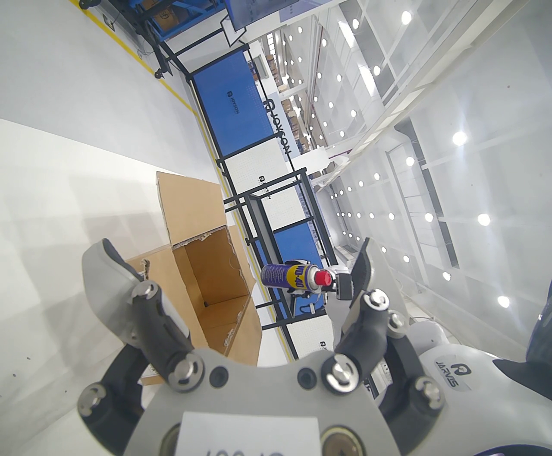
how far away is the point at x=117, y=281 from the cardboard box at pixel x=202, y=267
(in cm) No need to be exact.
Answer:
59 cm
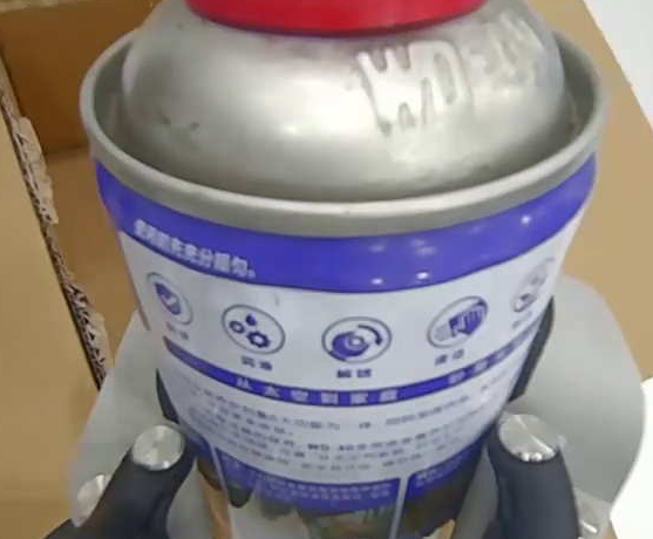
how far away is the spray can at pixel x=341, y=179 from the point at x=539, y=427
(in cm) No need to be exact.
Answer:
5 cm
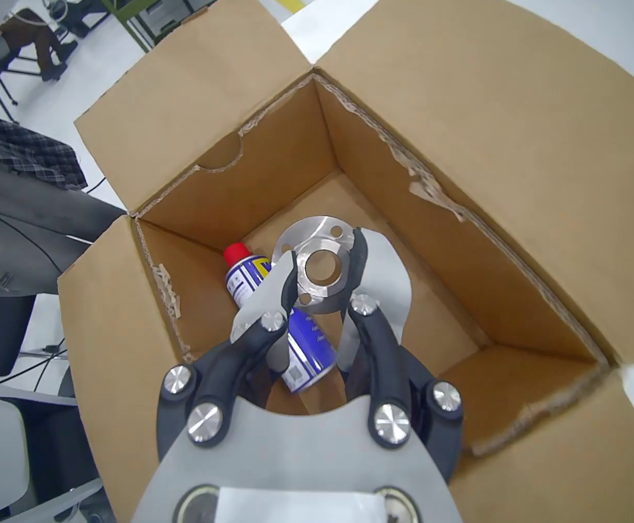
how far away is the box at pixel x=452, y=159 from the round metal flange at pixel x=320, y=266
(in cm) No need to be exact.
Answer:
12 cm
